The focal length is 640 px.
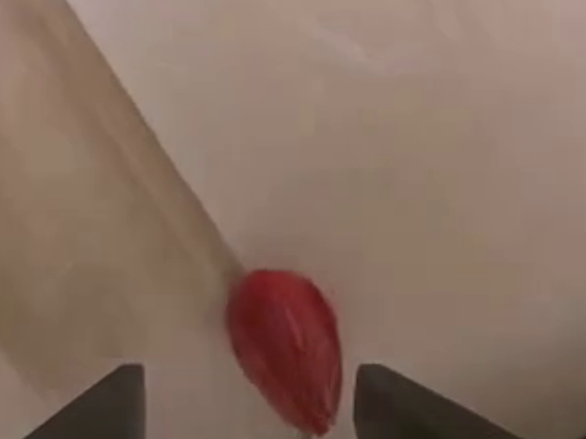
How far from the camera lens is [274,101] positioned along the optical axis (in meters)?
0.116

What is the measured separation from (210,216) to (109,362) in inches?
1.42

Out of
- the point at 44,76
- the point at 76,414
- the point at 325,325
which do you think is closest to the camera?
the point at 76,414

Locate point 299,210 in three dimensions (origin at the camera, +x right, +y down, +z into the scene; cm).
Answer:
(0.1, -0.1, 12.2)

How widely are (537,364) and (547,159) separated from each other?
44 mm

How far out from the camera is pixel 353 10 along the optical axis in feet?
0.375

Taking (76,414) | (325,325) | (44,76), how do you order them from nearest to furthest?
(76,414) → (44,76) → (325,325)

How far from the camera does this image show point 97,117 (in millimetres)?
110

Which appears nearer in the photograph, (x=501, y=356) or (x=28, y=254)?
(x=28, y=254)

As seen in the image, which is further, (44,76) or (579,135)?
(579,135)

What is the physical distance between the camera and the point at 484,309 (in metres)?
0.134

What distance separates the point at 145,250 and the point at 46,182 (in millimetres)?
22

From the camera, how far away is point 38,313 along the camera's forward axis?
11.7 centimetres

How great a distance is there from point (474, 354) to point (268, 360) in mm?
44

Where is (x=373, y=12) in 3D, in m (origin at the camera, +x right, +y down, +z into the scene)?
(0.013, -0.035, 0.115)

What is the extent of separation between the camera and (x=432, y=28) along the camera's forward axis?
0.118m

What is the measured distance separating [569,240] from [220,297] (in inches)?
2.72

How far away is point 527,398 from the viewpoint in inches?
5.60

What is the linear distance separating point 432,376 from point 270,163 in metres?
0.057

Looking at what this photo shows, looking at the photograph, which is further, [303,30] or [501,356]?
[501,356]

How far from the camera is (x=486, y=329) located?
136 mm

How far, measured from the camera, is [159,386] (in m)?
0.126

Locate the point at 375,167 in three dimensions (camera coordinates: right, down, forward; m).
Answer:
(0.014, -0.009, 0.122)
